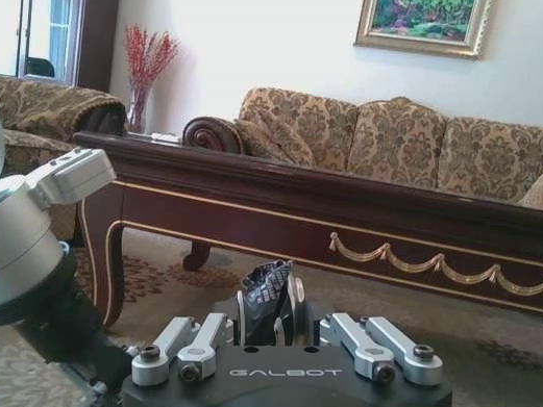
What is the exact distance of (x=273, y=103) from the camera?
103.87 inches

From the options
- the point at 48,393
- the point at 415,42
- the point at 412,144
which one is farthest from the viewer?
the point at 415,42

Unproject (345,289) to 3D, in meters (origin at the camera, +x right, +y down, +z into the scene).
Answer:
(0.318, 0.375, 1.772)

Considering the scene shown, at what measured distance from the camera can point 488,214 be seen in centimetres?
80.4

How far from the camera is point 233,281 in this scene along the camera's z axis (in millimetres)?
1628

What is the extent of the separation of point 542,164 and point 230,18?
2.203 meters

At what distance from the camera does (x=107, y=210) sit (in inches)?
38.01

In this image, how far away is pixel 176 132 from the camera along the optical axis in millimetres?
3056

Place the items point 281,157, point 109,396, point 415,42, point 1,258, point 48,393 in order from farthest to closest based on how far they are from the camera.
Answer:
point 415,42, point 281,157, point 48,393, point 109,396, point 1,258

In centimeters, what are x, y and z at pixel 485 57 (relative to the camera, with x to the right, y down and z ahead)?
(136.2, -93.2, 269.2)

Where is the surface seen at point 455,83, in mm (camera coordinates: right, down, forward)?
(1199, -781, 2736)

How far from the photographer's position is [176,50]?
9.906ft

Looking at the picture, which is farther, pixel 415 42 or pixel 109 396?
pixel 415 42

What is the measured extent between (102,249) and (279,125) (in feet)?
4.531

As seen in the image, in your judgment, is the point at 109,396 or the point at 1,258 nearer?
the point at 1,258

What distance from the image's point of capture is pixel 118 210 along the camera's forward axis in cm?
96.0

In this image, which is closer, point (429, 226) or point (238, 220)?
point (429, 226)

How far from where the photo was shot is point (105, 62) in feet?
9.894

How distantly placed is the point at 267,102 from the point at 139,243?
49.35 inches

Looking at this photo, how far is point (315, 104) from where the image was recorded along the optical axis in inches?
102.74

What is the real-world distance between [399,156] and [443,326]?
122.5cm

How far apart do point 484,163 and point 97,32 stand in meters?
2.686

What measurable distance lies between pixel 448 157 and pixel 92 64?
246.7 centimetres
